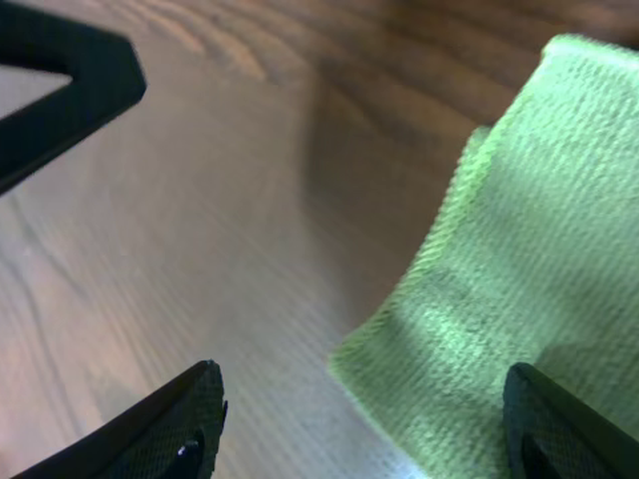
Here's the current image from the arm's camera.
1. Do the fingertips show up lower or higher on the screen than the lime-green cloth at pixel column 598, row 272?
The fingertips are lower in the image.
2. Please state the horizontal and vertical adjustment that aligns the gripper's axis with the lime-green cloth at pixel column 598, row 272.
Pointing the fingers straight at the lime-green cloth calls for a shift of 5.7 cm to the right and 2.1 cm up.
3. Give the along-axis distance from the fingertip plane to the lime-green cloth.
Counting only the direction the gripper points, the lime-green cloth is ahead of the jaw tips by 1.9 cm.
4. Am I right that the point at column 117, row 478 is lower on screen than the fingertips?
Yes.
